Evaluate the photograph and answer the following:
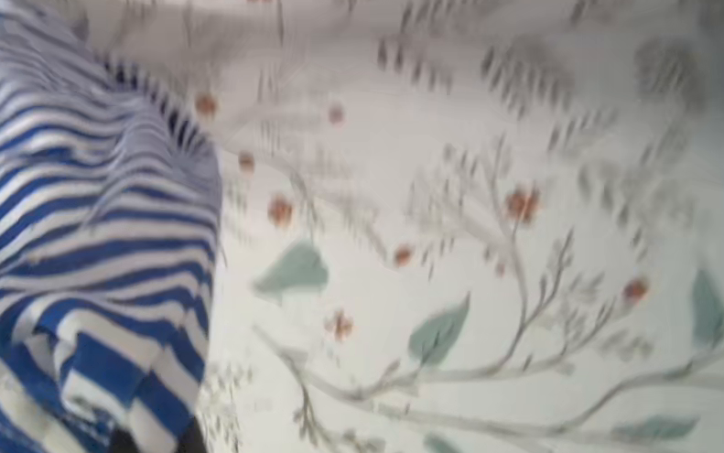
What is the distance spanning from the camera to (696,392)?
29.3 cm

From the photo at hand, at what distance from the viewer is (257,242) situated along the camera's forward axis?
27.5 centimetres

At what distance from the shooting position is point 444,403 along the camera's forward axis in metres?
0.282

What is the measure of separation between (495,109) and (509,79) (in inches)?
0.54

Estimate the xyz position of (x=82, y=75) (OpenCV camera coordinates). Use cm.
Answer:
(-12.3, -6.1, 25.0)

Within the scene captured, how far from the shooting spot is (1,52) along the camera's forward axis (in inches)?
9.31

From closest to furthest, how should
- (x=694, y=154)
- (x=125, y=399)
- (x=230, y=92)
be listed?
(x=125, y=399) → (x=230, y=92) → (x=694, y=154)

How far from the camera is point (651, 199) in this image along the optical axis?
0.294 meters

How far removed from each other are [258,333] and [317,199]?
0.195ft

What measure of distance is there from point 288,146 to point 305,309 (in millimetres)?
65

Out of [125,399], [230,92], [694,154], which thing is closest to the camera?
[125,399]

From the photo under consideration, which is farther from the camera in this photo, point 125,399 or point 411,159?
point 411,159

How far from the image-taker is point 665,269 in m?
0.293

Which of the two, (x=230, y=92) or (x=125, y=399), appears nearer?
(x=125, y=399)

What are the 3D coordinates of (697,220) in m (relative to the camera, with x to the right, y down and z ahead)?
(0.122, -0.007, 0.295)

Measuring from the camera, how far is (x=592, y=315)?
0.950ft

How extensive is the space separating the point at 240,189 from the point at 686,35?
7.56 inches

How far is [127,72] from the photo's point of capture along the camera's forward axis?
0.266 metres

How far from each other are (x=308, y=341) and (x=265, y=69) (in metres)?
0.112

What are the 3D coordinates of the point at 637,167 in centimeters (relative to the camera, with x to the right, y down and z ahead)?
(10.3, -2.6, 29.3)

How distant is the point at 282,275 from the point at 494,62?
0.412 feet

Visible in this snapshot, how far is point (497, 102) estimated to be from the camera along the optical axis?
28.8 cm
